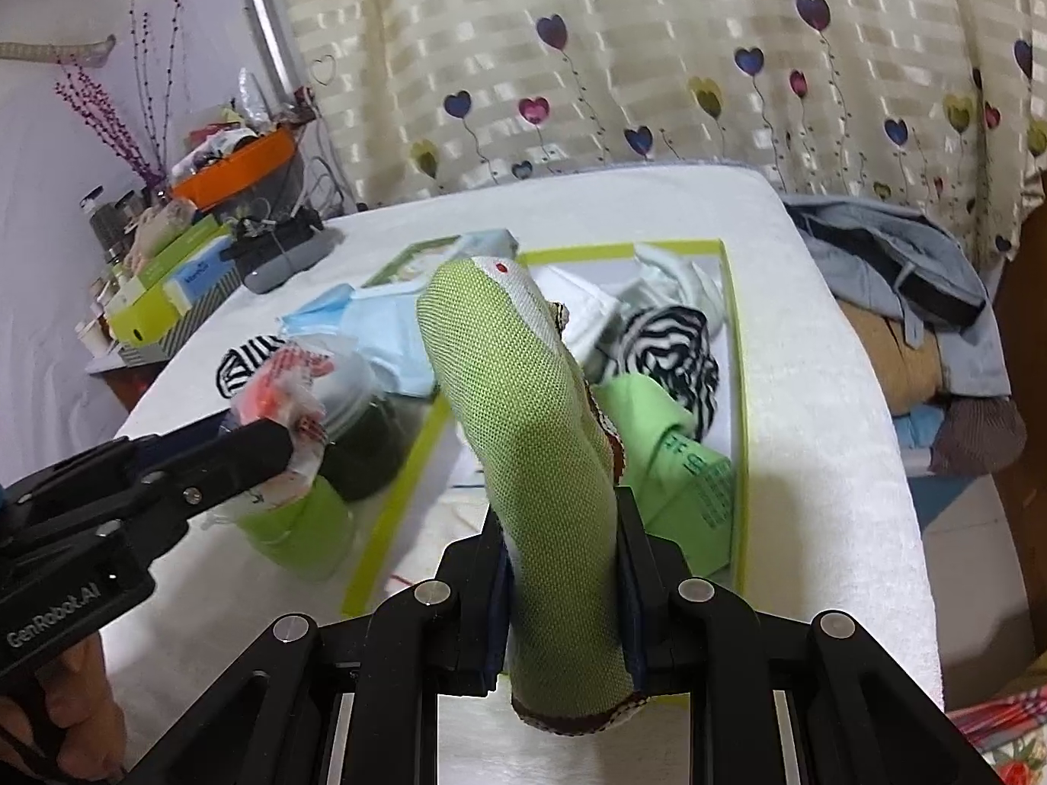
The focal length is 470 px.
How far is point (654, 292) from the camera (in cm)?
24.0
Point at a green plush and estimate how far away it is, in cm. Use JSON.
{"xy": [538, 453], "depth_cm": 9.1}
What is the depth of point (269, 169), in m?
0.753
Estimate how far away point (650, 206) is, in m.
0.442
